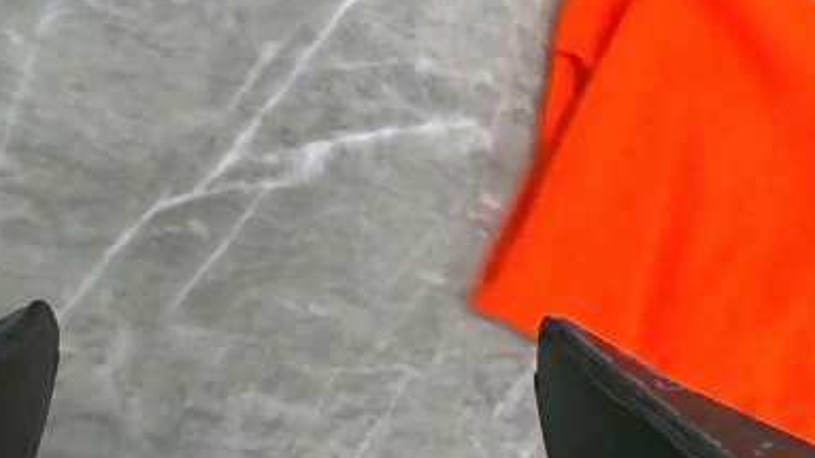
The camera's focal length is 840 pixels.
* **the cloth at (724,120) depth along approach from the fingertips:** 0.231 meters
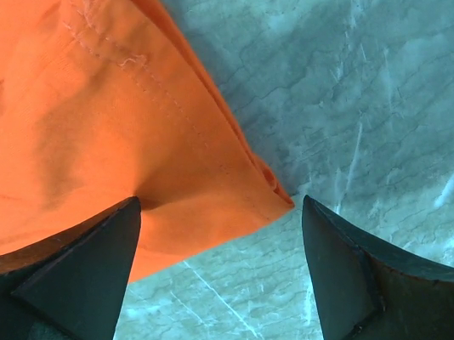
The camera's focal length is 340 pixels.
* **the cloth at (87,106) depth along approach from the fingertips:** 0.019 meters
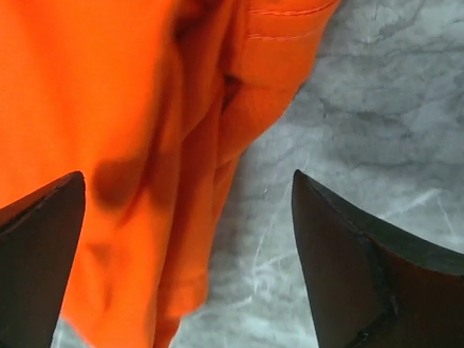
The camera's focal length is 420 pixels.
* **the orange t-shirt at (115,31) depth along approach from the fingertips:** 0.018 meters
